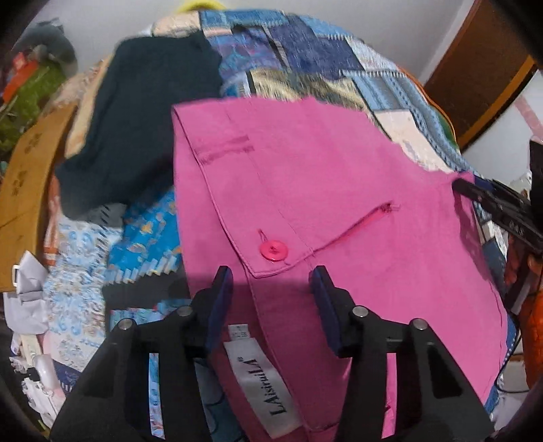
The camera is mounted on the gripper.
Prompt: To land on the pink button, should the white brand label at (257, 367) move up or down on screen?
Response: up

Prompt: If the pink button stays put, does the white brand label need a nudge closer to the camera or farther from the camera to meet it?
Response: farther

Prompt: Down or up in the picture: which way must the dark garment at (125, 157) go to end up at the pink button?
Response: down

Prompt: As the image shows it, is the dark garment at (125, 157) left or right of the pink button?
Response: left

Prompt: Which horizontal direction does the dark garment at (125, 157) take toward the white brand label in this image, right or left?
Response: right

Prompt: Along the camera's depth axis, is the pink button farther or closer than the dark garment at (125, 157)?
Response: closer

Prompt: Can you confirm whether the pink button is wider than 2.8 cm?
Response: no

